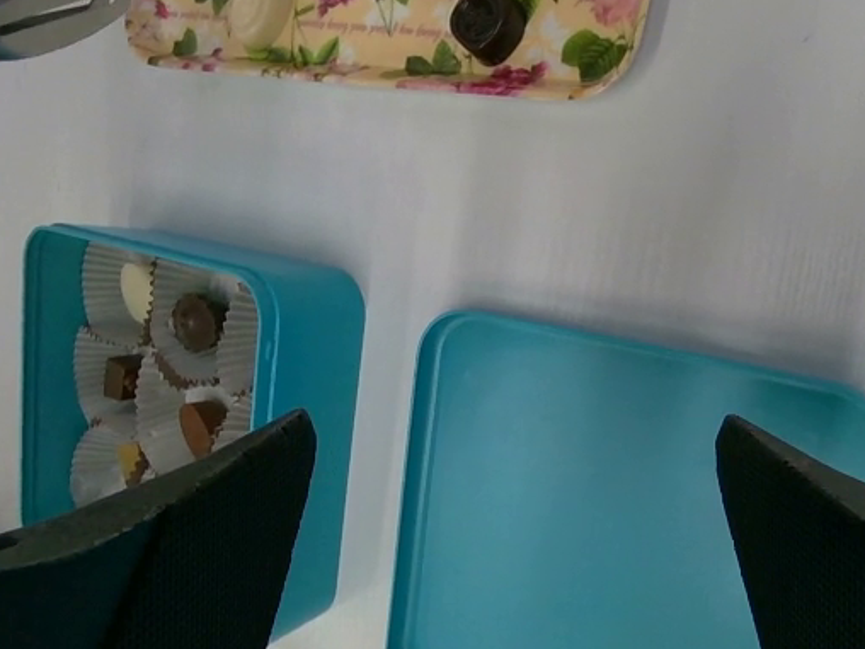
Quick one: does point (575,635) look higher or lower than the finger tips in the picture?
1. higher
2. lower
2
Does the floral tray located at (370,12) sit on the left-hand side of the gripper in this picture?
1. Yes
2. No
1
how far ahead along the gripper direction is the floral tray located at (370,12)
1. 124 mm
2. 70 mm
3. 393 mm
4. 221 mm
4
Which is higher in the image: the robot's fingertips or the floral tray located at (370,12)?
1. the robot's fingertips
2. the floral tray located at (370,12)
2
